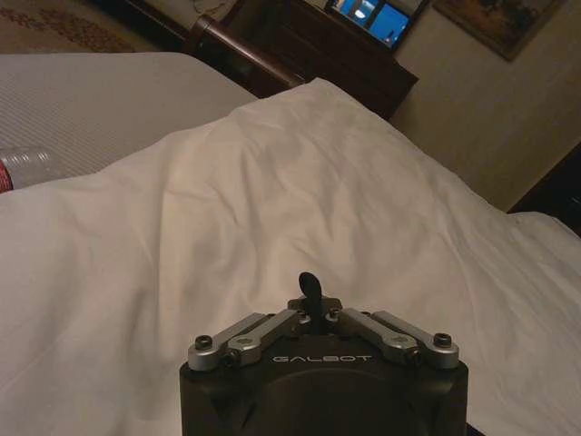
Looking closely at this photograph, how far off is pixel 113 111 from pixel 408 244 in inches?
23.85

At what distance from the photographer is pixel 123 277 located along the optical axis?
0.183m

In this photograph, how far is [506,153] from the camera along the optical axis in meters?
3.208

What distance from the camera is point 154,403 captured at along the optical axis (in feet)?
0.564

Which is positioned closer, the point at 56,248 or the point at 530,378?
the point at 56,248

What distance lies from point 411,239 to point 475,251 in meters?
0.238

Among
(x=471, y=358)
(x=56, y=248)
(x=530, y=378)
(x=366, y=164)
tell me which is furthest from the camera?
(x=366, y=164)

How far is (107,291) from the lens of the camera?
17.3 centimetres

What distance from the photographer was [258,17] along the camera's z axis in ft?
8.831

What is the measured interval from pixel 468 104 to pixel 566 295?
9.075ft

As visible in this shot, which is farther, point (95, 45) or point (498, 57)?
point (498, 57)

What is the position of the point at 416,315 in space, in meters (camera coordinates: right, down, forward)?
(0.120, 0.090, 0.350)

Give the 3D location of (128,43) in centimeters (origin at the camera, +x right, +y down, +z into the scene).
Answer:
(-113.0, -123.5, 243.8)

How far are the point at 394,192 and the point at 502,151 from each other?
10.201ft

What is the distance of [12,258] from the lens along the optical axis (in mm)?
155

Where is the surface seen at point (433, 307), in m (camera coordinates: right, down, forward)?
(0.148, 0.089, 0.379)

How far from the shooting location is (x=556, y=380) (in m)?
0.431

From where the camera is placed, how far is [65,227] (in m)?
0.187

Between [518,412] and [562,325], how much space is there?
0.362 meters

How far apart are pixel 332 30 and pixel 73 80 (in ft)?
7.496

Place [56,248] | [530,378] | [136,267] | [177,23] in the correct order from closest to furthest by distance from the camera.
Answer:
[56,248] → [136,267] → [530,378] → [177,23]

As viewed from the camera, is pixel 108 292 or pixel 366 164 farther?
pixel 366 164

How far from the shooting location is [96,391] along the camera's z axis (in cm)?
14.7
